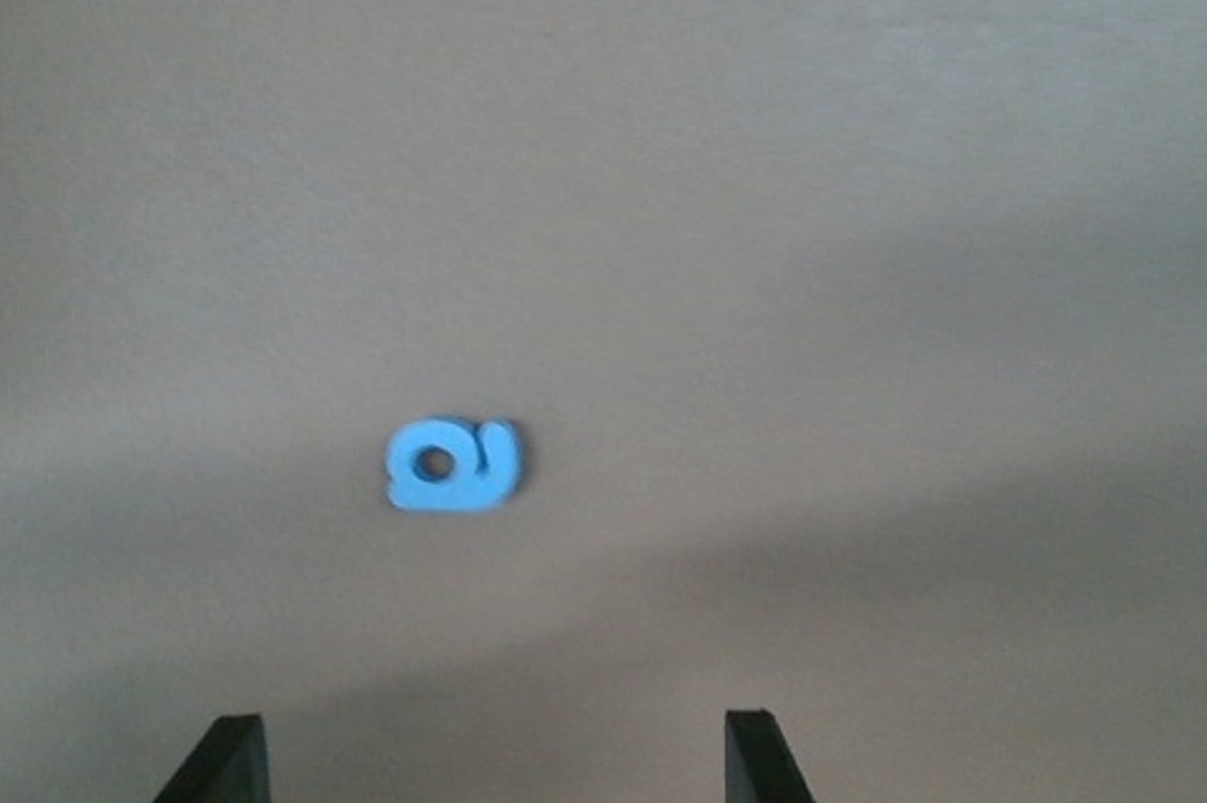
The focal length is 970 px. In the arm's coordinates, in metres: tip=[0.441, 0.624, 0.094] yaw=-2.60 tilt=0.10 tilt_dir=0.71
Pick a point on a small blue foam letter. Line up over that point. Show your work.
Small blue foam letter: at (480, 483)
Going straight down, the gripper lands at: (552, 562)
Offset right in the picture ≈ -0.018 m
Offset up in the picture ≈ 0.024 m
Picture right, in the arm's axes = (cos(yaw), sin(yaw)) = (cos(-2.60), sin(-2.60)) = (-0.857, -0.516)
Picture up, in the arm's axes = (-sin(yaw), cos(yaw)) = (0.516, -0.857)
Move = offset right · picture right + offset up · picture up = -0.018 · (-0.857, -0.516) + 0.024 · (0.516, -0.857) = (0.028, -0.011) m
Goal = tip + move = (0.441, 0.624) + (0.028, -0.011) = (0.469, 0.613) m
Distance to move = √(0.028² + (-0.011)²) = 0.030 m
Lined up before the move (within 0.02 m)? 0.030 ≥ 0.02, so no
